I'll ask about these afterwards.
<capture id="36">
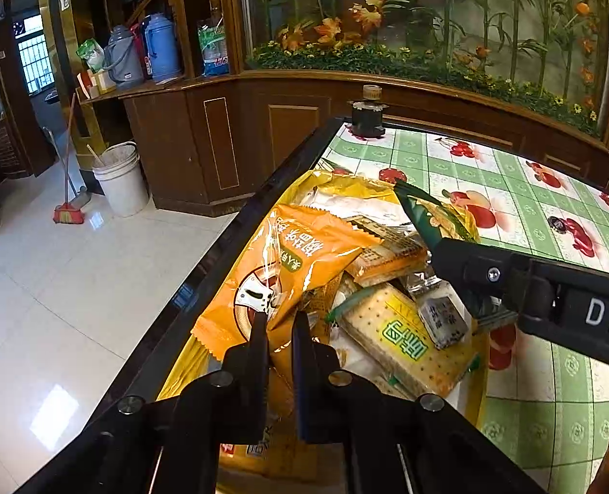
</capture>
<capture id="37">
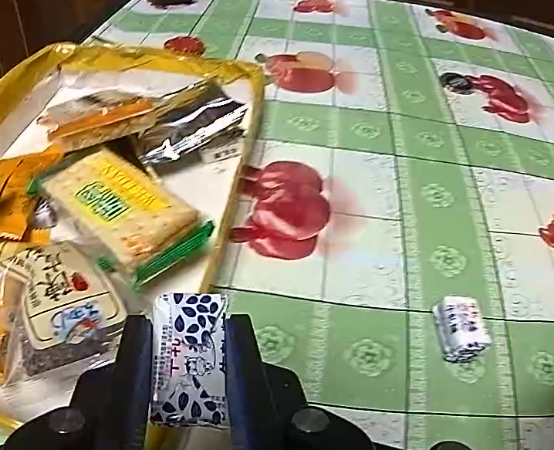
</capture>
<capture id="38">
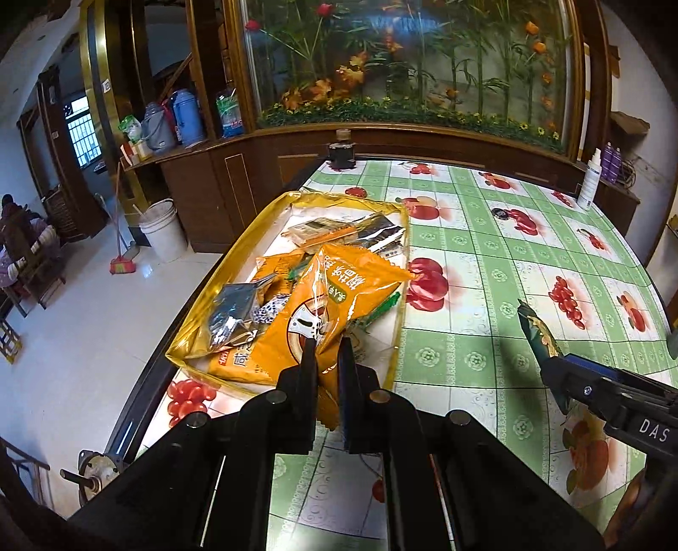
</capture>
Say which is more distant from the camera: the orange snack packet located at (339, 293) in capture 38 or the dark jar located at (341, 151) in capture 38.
The farther one is the dark jar.
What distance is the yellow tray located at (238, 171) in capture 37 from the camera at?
The depth is 25.7 cm.
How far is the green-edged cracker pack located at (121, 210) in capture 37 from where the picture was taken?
Looks like 22.6 cm.
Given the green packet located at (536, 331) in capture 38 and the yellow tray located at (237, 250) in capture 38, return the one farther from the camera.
The yellow tray sits farther back.
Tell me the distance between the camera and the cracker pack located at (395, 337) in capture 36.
Its depth is about 18.0 cm.
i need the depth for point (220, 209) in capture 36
Depth: 156.7 cm.
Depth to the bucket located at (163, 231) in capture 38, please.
The bucket located at (163, 231) in capture 38 sits about 153.7 cm away.
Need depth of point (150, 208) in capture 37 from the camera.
22.9 cm from the camera.
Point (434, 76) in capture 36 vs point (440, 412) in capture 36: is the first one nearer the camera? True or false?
false
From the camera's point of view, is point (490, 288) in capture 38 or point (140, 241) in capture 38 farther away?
Probably point (140, 241) in capture 38.
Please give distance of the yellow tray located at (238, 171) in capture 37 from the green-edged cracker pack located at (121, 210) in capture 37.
About 6.8 cm apart.
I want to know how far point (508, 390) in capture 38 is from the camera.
Somewhere near 17.8 cm.
